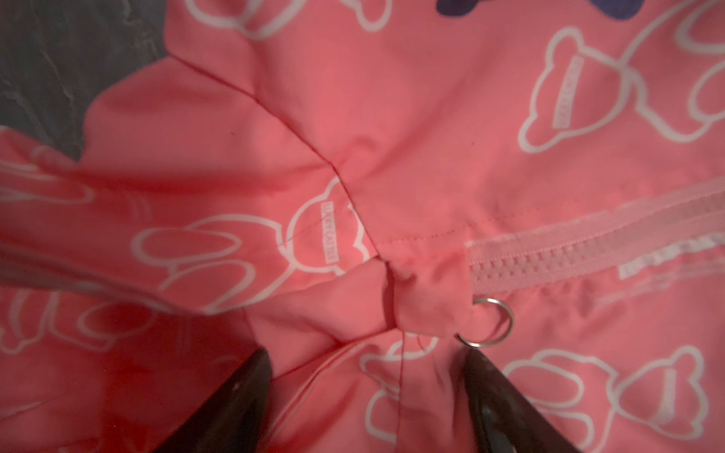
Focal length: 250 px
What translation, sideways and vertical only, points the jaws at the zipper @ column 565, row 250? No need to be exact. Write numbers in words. Right: six centimetres, up: four centimetres
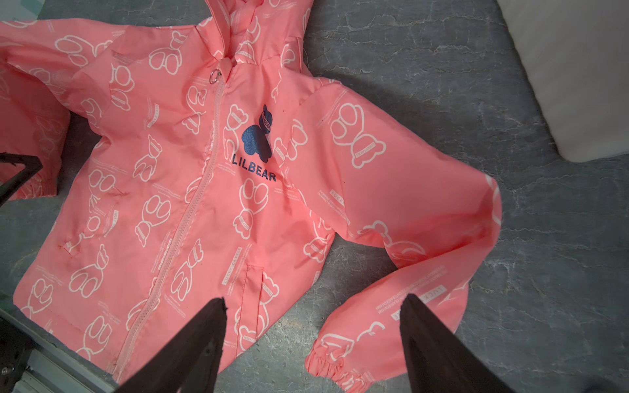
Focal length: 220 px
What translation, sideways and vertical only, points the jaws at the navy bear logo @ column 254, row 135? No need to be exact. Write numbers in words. Left: seven centimetres, up: two centimetres
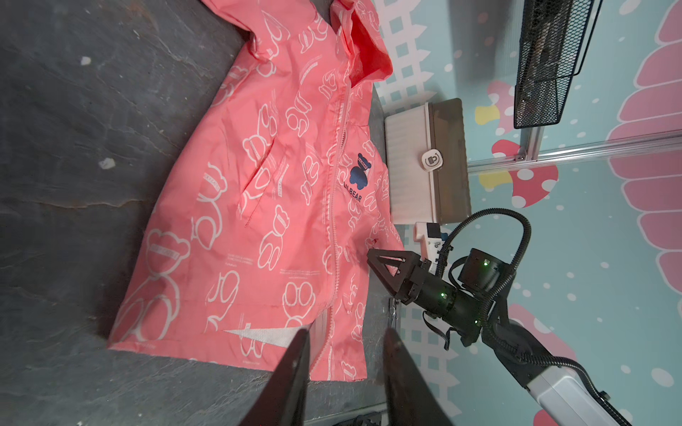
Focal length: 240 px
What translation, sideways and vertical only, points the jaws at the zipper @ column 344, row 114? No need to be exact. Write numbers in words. Right: zero centimetres, up: four centimetres
